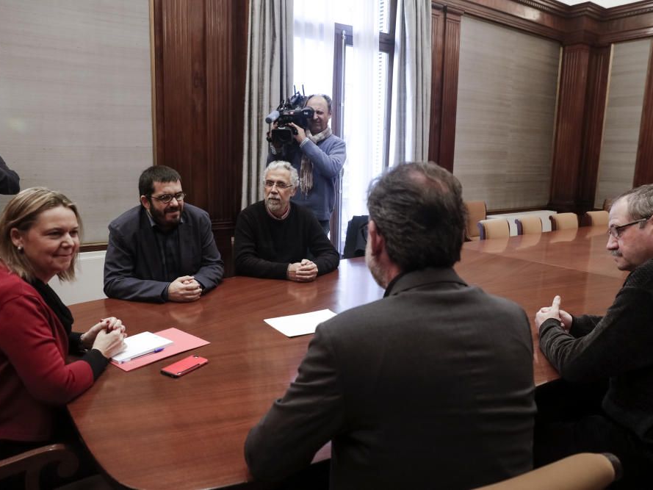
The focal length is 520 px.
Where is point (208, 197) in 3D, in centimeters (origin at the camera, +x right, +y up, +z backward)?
(-88, 35, -390)

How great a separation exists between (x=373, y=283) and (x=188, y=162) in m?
1.96

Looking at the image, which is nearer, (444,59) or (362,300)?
(362,300)

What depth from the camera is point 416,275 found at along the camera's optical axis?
0.97 m

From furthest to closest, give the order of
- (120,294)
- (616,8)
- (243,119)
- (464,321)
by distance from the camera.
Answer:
(616,8), (243,119), (120,294), (464,321)

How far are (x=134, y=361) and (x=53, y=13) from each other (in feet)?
8.59

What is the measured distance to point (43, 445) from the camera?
1358mm

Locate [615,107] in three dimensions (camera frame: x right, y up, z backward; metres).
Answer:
(3.62, 1.72, -6.60)

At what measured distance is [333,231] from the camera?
15.2 ft

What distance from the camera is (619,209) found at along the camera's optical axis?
5.49 ft

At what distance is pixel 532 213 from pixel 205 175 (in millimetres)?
4612

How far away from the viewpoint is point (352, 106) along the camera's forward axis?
462 centimetres

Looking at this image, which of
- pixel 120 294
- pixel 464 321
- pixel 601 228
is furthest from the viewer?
pixel 601 228

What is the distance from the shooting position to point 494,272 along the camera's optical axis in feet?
9.08

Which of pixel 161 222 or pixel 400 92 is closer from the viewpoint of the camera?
pixel 161 222

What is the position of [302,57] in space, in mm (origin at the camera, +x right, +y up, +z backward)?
(-194, 1501, -4201)

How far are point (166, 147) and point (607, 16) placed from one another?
5.82 metres

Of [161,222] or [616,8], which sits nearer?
[161,222]

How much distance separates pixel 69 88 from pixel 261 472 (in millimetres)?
3074

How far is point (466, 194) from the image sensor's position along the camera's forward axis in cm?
589

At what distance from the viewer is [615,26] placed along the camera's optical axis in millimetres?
6452

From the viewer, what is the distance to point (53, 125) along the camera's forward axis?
3.22 m

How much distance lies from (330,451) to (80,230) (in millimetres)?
982
